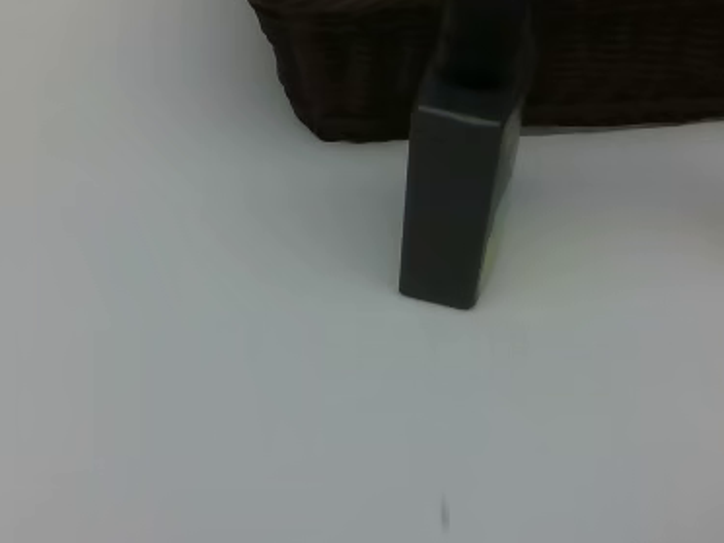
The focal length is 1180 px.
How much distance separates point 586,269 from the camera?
505mm

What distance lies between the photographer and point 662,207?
531 mm

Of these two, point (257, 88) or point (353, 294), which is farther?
point (257, 88)

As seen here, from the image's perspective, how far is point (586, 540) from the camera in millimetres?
419

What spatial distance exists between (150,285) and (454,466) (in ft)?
0.487

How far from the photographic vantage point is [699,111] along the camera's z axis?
55.8 centimetres

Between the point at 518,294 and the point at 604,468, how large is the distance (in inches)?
3.40

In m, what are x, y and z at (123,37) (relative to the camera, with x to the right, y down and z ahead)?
(-0.120, -0.117, 0.596)

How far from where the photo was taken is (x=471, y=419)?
1.481 feet

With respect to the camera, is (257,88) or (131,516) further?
(257,88)

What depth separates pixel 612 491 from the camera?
0.433 metres

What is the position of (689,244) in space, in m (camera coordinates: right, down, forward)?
(0.141, -0.012, 0.517)

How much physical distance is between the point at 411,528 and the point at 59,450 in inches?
5.23

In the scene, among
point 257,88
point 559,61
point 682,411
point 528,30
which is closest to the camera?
point 528,30

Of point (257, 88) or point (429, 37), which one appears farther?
point (257, 88)

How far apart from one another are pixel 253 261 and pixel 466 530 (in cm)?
15.0

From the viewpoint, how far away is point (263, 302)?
0.486 m

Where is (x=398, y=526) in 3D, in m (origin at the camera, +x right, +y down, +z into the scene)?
(0.013, 0.090, 0.419)

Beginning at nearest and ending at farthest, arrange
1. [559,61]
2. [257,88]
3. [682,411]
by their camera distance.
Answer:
1. [682,411]
2. [559,61]
3. [257,88]

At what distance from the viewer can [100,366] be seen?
1.510 ft

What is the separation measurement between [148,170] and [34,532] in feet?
0.608

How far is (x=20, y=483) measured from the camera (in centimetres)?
42.5

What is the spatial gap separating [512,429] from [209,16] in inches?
11.18
